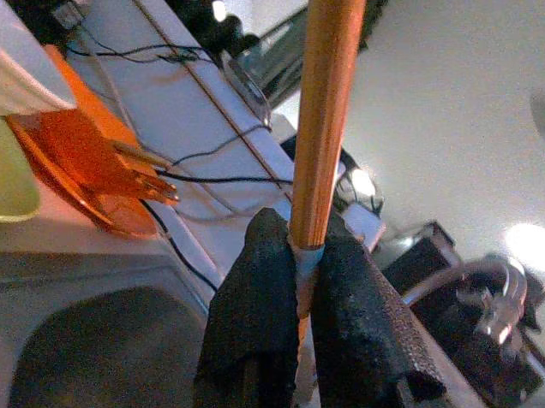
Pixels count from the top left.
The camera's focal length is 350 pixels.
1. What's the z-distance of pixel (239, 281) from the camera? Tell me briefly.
Roughly 0.07 m from the viewpoint.
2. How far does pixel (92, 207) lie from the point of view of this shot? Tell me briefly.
That's 0.31 m.
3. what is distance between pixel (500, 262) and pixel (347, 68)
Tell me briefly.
approx 0.43 m
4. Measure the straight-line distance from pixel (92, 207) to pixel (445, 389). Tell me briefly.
Close to 0.32 m.
